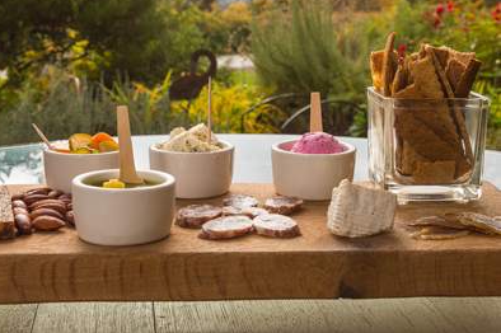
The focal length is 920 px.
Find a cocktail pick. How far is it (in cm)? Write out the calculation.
Pixel: (126, 149)
Edge pixels: (121, 106), (130, 183)
Apparent span = √((130 - 121)² + (183 - 106)²) = 78 px
Physical span ≈ 5.4 cm
Distance = focal length · physical span / apparent span = 920 · 5.4 / 78 = 63.7 cm
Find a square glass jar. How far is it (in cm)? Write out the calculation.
Pixel: (427, 146)
Edge pixels: (369, 136), (482, 155)
Apparent span = √((482 - 369)² + (155 - 136)²) = 115 px
Physical span ≈ 8.4 cm
Distance = focal length · physical span / apparent span = 920 · 8.4 / 115 = 67.2 cm
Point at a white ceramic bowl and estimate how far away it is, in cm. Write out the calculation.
Pixel: (123, 209)
Edge pixels: (73, 210), (173, 209)
Apparent span = √((173 - 73)² + (210 - 209)²) = 100 px
Physical span ≈ 6.4 cm
Distance = focal length · physical span / apparent span = 920 · 6.4 / 100 = 58.9 cm
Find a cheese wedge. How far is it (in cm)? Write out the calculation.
Pixel: (360, 210)
Edge pixels: (327, 214), (396, 207)
Apparent span = √((396 - 327)² + (214 - 207)²) = 69 px
Physical span ≈ 4.5 cm
Distance = focal length · physical span / apparent span = 920 · 4.5 / 69 = 60.0 cm
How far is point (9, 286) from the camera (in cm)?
56.5
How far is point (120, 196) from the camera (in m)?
0.58
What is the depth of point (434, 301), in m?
0.57
